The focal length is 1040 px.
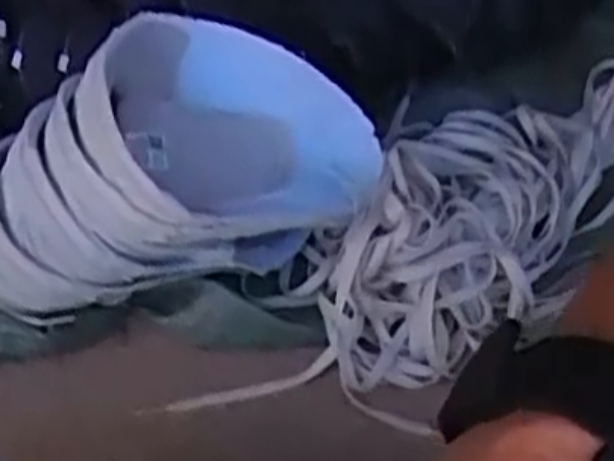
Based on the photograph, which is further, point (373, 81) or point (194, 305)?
point (373, 81)

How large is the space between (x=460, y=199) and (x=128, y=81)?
0.740 ft

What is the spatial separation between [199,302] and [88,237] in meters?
0.091

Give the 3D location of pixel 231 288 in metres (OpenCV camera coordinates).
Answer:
(-0.050, 0.038, 0.683)

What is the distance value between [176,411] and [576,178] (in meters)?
0.313

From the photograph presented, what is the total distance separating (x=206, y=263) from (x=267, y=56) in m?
0.136

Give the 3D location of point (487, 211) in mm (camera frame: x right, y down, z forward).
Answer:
(118, -12, 675)

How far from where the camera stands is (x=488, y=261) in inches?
26.08

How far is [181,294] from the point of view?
679mm

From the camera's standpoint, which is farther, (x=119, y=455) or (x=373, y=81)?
(x=373, y=81)

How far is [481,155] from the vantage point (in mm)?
720

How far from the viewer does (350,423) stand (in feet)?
2.147

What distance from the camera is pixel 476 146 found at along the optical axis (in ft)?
2.388

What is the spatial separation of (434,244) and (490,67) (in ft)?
0.627

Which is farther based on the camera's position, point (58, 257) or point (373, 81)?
point (373, 81)

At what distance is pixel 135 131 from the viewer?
0.662 metres

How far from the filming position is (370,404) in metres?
0.654

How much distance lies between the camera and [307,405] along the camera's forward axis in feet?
2.141

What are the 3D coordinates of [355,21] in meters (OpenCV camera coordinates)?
(0.034, -0.146, 0.726)

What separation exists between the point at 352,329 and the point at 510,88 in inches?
9.25

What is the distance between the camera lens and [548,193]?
2.296 ft
